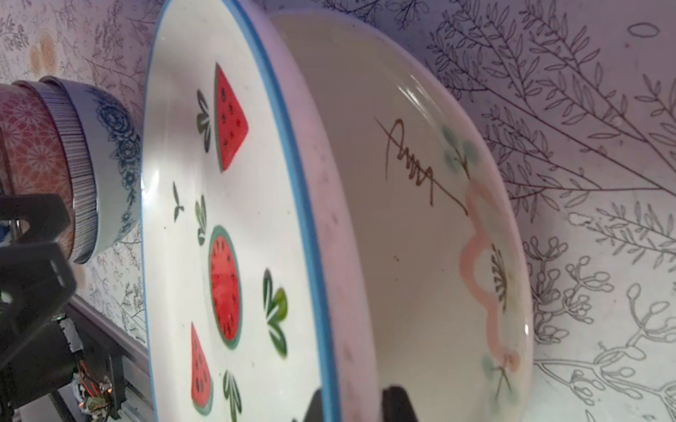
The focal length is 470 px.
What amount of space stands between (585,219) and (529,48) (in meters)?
0.057

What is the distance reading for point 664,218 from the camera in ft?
0.460

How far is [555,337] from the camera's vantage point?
0.174 meters

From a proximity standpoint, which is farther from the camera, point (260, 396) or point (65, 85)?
point (65, 85)

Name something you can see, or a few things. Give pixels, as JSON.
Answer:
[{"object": "pale plate", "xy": [431, 249]}]

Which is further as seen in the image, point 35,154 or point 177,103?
point 35,154

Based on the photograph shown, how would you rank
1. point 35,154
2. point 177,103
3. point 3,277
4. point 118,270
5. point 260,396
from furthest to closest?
point 118,270, point 35,154, point 177,103, point 260,396, point 3,277

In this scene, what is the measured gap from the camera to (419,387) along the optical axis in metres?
0.149

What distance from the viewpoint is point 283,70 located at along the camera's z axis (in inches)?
3.45

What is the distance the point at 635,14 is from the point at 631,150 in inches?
1.51

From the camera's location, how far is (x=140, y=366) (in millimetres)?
444

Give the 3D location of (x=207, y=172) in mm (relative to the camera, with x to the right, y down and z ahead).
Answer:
(-49, -15, 183)

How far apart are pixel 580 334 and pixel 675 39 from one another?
0.095 m

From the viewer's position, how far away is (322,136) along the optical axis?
8.3cm

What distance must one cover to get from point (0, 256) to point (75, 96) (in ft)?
0.615

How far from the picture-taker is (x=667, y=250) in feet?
0.466

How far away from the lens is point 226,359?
18.1cm

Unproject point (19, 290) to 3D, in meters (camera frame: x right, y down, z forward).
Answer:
(-0.086, 0.019, 0.137)
